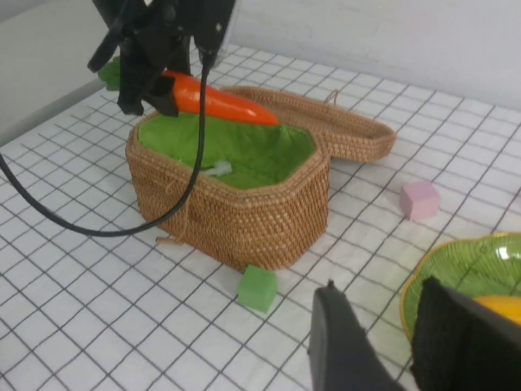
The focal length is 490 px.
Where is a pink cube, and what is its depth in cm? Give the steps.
Location: (420, 199)
Edge pixels: (416, 181), (423, 218)
Apparent size = √((423 - 416)² + (218 - 181)²) = 38 px
Real size ≈ 5.0 cm
Distance = focal length · real size / apparent size = 490 · 5.0 / 38 = 64.5 cm
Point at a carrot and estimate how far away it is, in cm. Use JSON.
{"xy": [229, 107], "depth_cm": 53.4}
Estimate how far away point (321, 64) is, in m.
1.060
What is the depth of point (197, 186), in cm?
58.0
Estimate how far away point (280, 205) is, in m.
0.553
